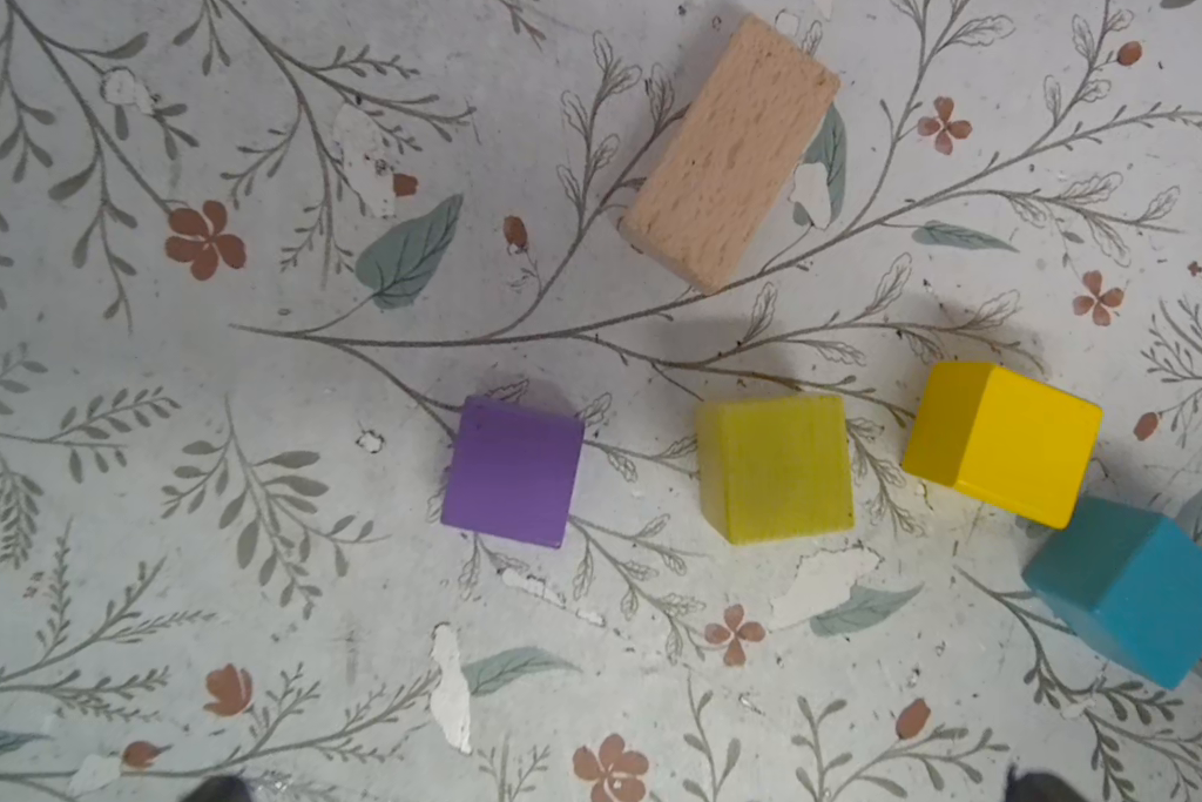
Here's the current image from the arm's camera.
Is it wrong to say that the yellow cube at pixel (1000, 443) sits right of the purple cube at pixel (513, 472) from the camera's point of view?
no

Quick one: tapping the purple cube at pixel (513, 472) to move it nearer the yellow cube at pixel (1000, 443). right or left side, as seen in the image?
left

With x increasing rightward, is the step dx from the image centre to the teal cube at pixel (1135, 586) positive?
yes

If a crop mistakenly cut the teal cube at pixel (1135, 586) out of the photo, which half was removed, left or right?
right

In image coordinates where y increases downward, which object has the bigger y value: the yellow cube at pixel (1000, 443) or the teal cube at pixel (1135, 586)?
the teal cube

